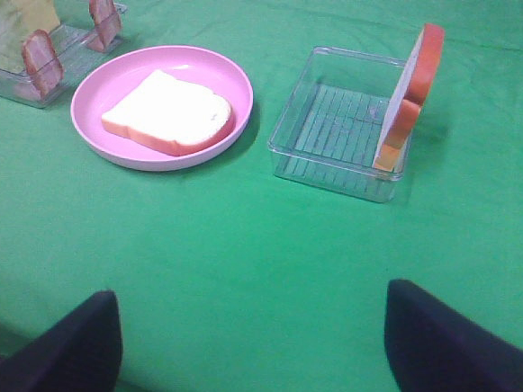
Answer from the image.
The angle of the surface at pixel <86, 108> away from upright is 43°.
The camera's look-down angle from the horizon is 50°.
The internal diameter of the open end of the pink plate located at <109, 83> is 19.1 centimetres.
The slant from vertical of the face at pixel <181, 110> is 87°.
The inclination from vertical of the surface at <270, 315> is 90°.
